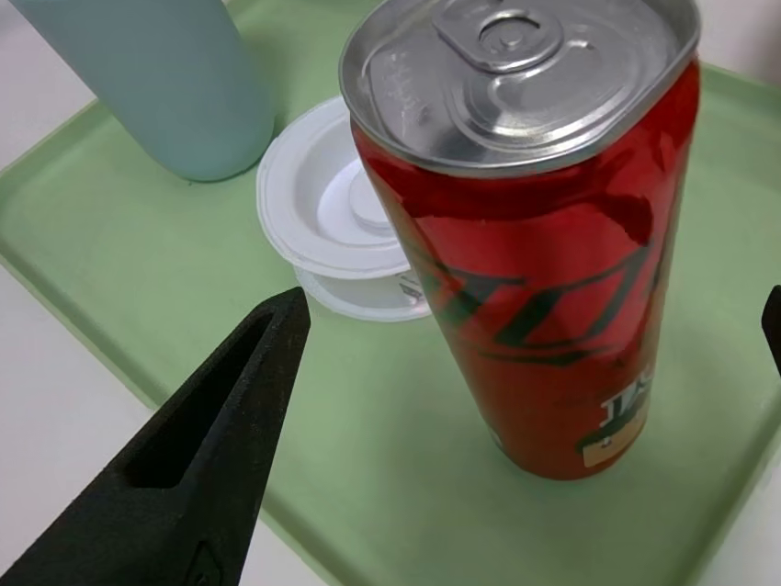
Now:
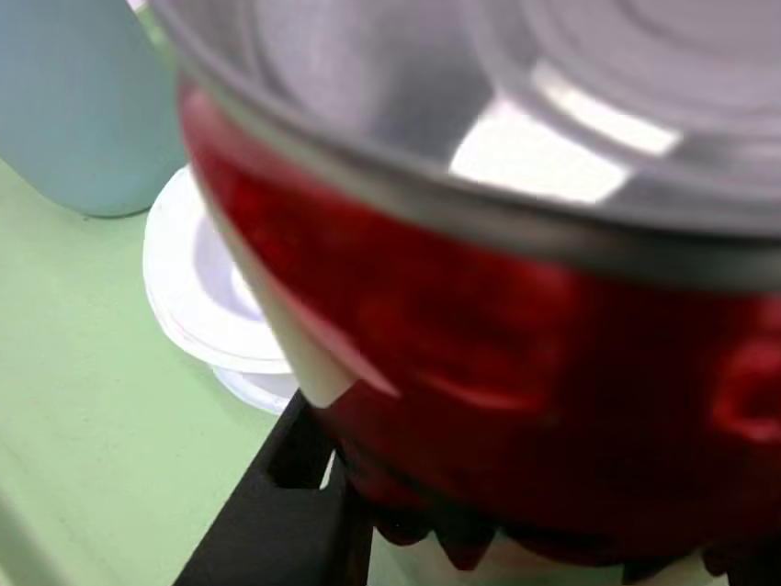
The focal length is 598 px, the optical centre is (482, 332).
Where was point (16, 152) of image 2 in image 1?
[149, 127]
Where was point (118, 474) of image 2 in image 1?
hidden
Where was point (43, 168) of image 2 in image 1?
[166, 140]
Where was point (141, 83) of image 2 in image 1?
[239, 70]
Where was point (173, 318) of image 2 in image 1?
[285, 245]
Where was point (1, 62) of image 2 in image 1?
[149, 59]
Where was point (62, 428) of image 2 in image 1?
[196, 337]
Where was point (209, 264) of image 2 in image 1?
[304, 204]
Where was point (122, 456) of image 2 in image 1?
hidden
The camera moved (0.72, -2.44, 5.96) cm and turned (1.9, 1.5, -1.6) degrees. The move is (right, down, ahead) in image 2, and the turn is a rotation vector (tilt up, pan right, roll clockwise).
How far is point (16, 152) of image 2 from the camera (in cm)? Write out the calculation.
Same point in image 1: (149, 127)
Lens distortion: small
Without the rotation = (149, 127) rotated by (-1.9, -1.5, 1.6) degrees = (138, 137)
Parallax in x = 138 - 16 = 122 px
Pixels from centre = 138 - 482 = -344 px
Depth = (focal length × move right - pixels from centre × move ahead) / parallax = (598 × 0.72 - (-344) × 5.96) / 122 = (430.56 - (-2050.24)) / 122 = 2480.8 / 122 = 20.3 cm
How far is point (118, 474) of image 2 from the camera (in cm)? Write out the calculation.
Same point in image 1: hidden, so can't triangulate
Depth by eye ≈ 18.3 cm
